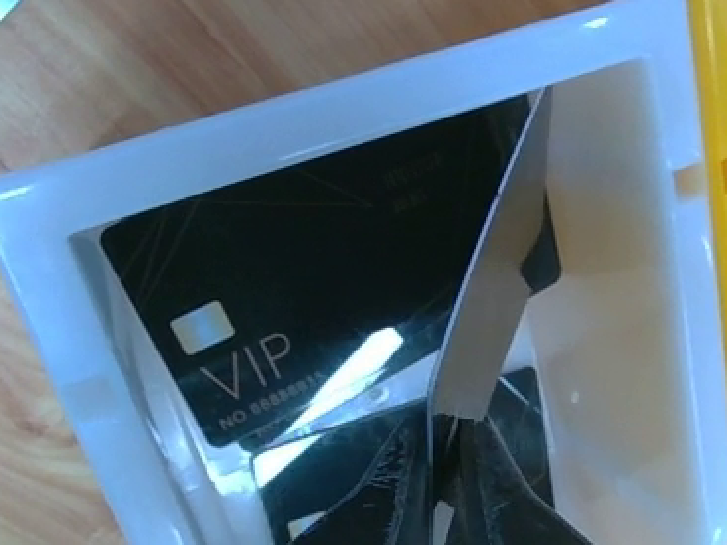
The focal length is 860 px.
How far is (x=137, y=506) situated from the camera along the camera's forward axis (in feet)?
0.47

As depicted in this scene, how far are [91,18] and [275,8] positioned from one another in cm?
4.0

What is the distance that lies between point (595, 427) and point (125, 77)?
14.3 cm

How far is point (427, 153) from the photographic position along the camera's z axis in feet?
0.61

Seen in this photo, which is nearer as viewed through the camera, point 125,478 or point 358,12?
point 125,478

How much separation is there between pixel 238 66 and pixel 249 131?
0.257ft

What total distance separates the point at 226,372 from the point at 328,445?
0.109ft

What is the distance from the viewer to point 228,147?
13.4 cm

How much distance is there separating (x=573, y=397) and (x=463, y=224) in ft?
0.22

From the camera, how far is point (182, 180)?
0.437 feet

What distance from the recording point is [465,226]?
191mm

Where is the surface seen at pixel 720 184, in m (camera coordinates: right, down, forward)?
(0.068, -0.017, 0.157)

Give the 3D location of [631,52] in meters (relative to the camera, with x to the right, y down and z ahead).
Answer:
(0.047, -0.038, 0.147)

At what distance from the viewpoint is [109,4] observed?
197 millimetres

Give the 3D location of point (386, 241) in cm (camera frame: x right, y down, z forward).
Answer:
(0.5, -0.6, 18.7)

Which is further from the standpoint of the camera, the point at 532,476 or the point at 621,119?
the point at 532,476

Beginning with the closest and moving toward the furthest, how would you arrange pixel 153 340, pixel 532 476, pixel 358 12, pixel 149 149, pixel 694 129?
pixel 149 149, pixel 694 129, pixel 153 340, pixel 358 12, pixel 532 476

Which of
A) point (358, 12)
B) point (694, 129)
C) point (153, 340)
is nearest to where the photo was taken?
point (694, 129)

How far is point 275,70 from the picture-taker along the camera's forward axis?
0.21m

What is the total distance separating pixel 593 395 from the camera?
214 millimetres

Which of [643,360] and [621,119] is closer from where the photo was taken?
[621,119]

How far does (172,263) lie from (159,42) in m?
0.06

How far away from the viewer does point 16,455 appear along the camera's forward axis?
0.706 ft
